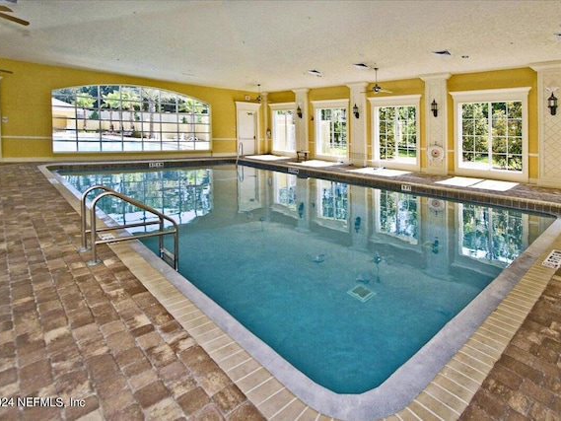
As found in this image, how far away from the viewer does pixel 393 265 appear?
15.0ft

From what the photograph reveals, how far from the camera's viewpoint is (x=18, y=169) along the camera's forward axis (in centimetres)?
1022

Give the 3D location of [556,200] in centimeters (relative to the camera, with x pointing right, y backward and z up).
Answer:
(529, -689, 19)

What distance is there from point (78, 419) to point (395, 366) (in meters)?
2.04

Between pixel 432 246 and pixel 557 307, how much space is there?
8.48 feet

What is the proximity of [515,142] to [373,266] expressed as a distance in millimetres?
7440

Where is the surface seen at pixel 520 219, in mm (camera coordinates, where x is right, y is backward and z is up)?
(4319, -6509, -161)

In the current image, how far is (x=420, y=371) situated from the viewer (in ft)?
6.95

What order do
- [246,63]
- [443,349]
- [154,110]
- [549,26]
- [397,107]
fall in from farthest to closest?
1. [154,110]
2. [397,107]
3. [246,63]
4. [549,26]
5. [443,349]

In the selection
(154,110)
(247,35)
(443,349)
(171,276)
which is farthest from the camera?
(154,110)

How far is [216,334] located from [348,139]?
39.3 feet

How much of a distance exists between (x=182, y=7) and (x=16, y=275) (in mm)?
4714

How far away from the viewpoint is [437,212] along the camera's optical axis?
713cm

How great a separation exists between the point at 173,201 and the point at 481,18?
22.1 ft

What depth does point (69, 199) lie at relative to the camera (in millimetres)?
6339

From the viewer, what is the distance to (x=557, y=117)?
27.7 feet

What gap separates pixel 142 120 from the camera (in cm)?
1457

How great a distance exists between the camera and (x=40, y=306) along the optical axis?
2.67m

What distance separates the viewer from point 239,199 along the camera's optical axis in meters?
8.55

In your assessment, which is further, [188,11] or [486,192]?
[486,192]

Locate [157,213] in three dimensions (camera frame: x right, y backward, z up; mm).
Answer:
(-1240, -3769, -30)

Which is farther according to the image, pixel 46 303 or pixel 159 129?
pixel 159 129

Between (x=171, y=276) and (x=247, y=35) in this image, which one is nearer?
(x=171, y=276)
